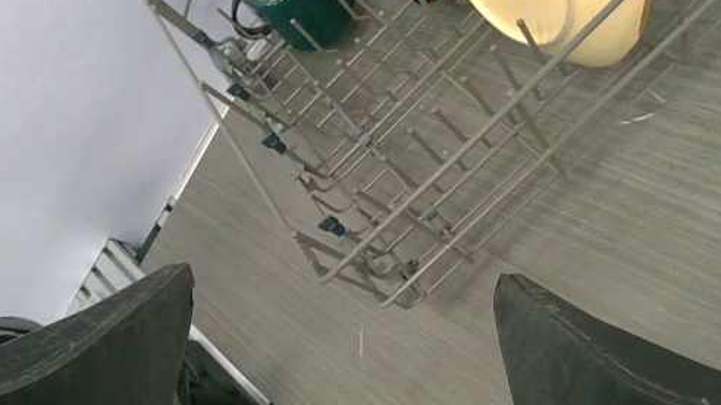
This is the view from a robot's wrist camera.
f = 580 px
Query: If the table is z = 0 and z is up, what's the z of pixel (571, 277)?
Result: 0.0 centimeters
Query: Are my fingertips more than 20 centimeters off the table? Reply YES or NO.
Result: YES
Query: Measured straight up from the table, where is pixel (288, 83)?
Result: 2.5 centimeters
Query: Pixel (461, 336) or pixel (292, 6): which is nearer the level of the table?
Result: pixel (461, 336)
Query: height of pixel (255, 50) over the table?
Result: 2.7 centimeters
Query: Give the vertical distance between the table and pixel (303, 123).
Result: 2.0 centimeters
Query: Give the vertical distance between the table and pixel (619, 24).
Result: 12.8 centimeters
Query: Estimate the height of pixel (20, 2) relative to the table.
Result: 22.1 centimeters
